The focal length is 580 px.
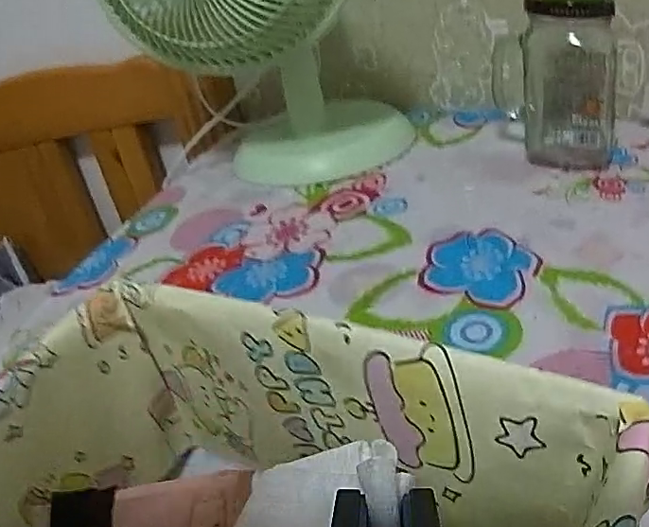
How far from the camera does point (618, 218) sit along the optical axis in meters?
0.373

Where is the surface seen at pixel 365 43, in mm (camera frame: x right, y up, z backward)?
(40, 239, -600)

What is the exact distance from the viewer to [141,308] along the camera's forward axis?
21.8 cm

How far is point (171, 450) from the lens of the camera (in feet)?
0.800

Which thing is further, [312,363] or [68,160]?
[68,160]

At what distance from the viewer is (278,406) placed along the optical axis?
195 millimetres

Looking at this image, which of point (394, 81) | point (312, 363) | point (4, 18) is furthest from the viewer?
point (4, 18)

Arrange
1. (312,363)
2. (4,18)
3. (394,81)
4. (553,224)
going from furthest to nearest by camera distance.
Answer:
(4,18)
(394,81)
(553,224)
(312,363)

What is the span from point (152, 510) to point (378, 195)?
0.358m

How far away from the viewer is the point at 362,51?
60.5 centimetres

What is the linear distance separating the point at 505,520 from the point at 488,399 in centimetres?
4.6

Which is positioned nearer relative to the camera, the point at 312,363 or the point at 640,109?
the point at 312,363

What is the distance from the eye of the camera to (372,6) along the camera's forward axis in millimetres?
573

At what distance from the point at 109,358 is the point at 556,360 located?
20.9cm

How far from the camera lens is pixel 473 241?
37.6cm

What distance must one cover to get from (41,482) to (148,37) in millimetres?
359

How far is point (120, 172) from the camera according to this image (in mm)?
782

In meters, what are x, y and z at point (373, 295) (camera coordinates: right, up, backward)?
(0.029, -0.019, -0.347)

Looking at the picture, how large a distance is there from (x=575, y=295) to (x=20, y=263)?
0.924 metres

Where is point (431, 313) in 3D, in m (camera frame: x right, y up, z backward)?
(0.060, -0.028, -0.322)

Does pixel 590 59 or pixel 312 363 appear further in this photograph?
pixel 590 59

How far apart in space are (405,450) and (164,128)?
66.0 cm

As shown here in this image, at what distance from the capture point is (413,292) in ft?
1.120
